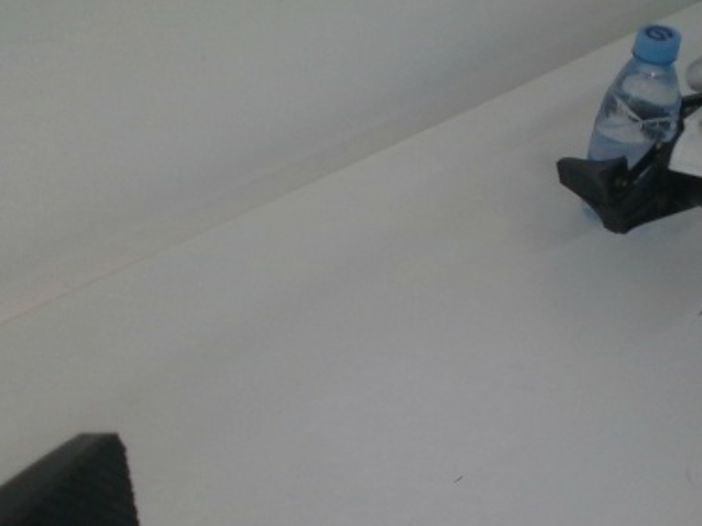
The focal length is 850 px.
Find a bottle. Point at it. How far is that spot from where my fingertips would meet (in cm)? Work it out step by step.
Where the fingertips would meet: at (466, 479), depth: about 11.9 cm
Bottle: at (637, 124), depth: about 62.9 cm
Forward = object depth - fingertip depth = 62.9 - 11.9 = 51.0 cm
Right of the fingertips: about 14.3 cm
Down from the fingertips: about -14.1 cm
Distance = sqrt(forward^2 + right^2 + down^2) = sqrt(51.0^2 + 14.3^2 + (-14.1)^2) = 54.8 cm
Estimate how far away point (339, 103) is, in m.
0.747
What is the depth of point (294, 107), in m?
0.721
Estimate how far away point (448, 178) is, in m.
0.706
